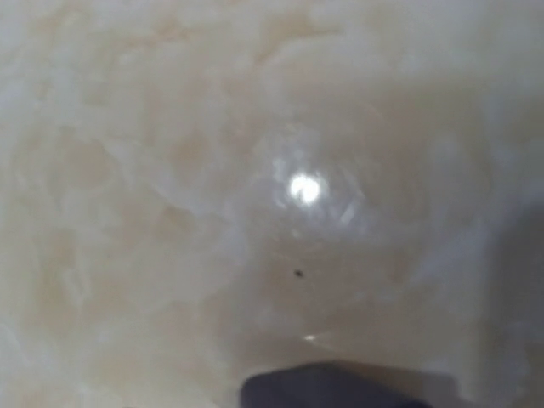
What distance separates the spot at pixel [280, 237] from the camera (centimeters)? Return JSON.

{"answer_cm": 11.8}

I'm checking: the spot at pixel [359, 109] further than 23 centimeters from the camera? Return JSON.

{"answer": false}

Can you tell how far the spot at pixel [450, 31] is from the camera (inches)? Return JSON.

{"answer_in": 4.2}

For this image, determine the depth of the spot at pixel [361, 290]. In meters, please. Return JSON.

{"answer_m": 0.109}

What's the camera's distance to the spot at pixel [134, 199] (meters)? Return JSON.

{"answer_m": 0.135}

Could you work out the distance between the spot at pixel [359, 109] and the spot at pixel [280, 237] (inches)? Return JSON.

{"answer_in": 1.6}

